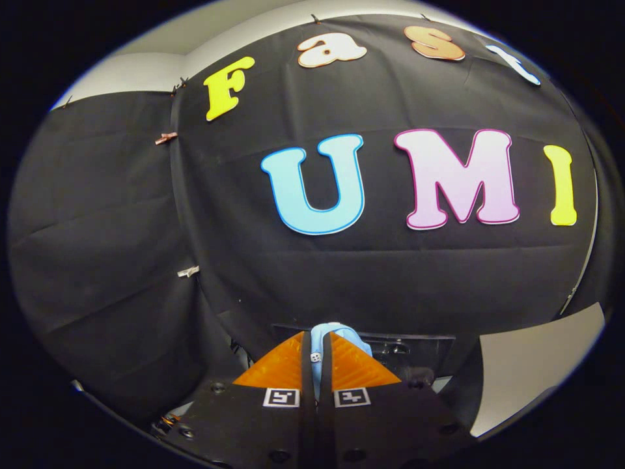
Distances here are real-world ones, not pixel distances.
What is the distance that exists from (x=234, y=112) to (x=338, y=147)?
479 millimetres

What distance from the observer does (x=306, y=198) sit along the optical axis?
660 mm

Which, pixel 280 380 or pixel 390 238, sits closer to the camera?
pixel 280 380

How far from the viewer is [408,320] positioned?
2.007ft

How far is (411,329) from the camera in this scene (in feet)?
2.005

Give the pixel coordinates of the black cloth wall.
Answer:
(112, 228)

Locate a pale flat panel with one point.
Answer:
(538, 365)

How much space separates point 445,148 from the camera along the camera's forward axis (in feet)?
1.518

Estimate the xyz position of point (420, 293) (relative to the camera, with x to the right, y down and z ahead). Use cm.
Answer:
(33.8, 20.9, 58.2)

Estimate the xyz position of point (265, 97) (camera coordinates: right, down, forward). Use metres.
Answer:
(-0.174, -0.575, 0.610)

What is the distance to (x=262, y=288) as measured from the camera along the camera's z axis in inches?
32.27

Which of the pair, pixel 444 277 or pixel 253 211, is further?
pixel 253 211

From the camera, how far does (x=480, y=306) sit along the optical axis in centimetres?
50.2

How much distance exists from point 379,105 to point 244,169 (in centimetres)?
52.0

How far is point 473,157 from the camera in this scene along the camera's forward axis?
0.434 metres

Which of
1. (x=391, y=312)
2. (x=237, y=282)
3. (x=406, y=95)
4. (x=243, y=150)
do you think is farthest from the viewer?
(x=237, y=282)

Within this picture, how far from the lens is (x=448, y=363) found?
57.7 cm

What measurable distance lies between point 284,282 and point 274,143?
0.565 meters

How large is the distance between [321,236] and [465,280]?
0.487 m
